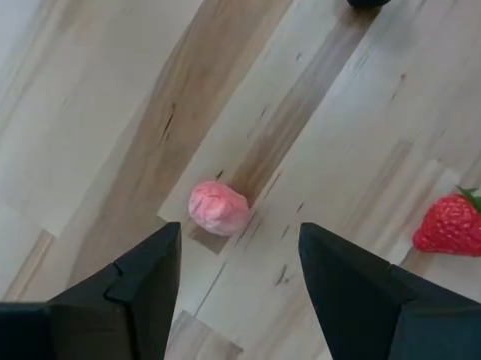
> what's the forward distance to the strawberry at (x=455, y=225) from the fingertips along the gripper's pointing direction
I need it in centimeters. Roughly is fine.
4 centimeters
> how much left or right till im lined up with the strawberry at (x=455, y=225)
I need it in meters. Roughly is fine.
Right 0.11 meters
